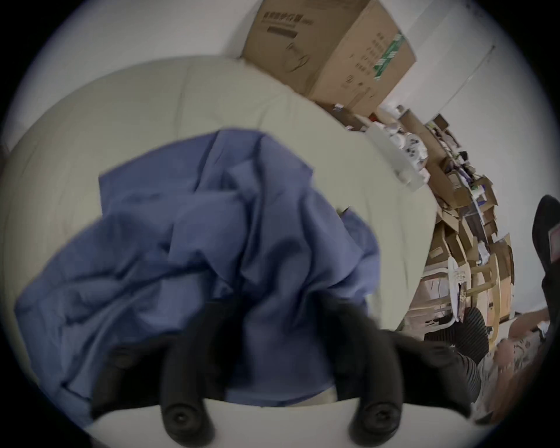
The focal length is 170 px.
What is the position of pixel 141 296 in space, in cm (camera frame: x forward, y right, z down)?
(8.7, -10.3, 5.3)

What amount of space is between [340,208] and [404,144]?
0.495m

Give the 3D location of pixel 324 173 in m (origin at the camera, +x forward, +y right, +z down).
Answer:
(0.260, 0.073, -0.086)

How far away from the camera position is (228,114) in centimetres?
24.5

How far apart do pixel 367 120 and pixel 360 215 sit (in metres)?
0.740

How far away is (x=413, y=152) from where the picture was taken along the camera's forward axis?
41.7cm

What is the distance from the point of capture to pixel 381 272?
0.213 metres

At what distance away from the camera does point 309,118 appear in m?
0.355

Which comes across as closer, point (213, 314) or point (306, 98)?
point (213, 314)

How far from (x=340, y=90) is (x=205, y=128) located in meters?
0.554

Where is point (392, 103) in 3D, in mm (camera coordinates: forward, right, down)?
(1405, 1422, -1538)

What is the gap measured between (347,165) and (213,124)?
0.263m

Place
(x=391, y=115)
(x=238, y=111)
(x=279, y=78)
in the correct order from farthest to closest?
(x=391, y=115)
(x=279, y=78)
(x=238, y=111)

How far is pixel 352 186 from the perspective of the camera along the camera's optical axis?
0.912 ft

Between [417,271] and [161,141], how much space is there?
50.2 centimetres

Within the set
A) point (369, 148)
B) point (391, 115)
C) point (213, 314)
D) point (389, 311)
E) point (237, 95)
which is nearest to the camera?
point (213, 314)

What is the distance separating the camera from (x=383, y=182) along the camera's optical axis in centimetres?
35.0

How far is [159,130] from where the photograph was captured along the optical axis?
17.9 centimetres

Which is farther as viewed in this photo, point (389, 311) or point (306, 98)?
point (306, 98)

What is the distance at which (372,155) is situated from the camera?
0.407 m

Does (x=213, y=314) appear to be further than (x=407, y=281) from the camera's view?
No

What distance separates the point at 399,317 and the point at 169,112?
0.514 metres

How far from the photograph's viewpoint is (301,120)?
1.088 ft
